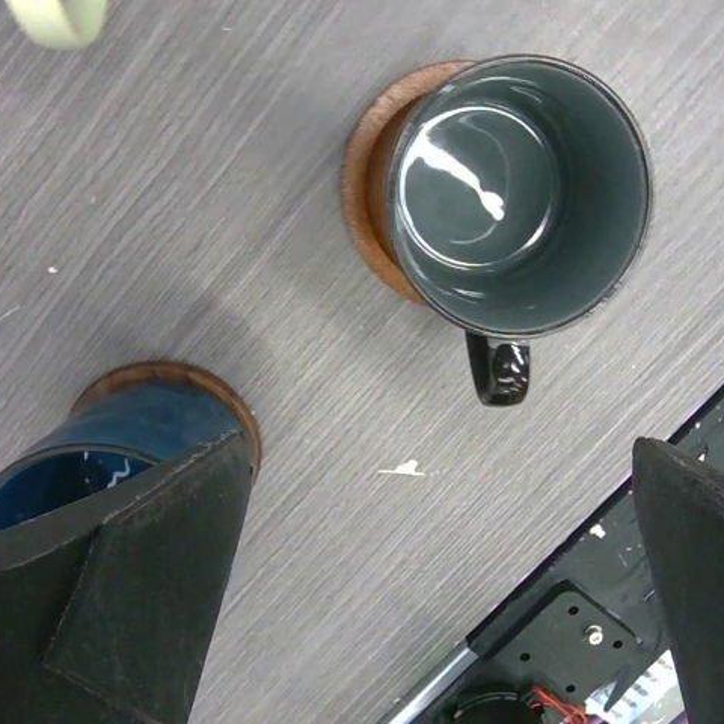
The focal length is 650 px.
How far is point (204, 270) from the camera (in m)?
0.296
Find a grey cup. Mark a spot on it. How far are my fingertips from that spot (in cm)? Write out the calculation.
Where the fingertips would meet: pixel (438, 444), depth ~ 14.9 cm
Grey cup: pixel (519, 189), depth ~ 29.6 cm
Ahead = object depth - fingertip depth = 29.6 - 14.9 = 14.7 cm
Right of the fingertips ~ 3.5 cm
Down from the fingertips ~ -9.8 cm
Distance = sqrt(ahead**2 + right**2 + down**2) = sqrt(14.7**2 + 3.5**2 + (-9.8)**2) = 18.0 cm
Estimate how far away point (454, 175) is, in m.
0.294
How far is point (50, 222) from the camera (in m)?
0.280
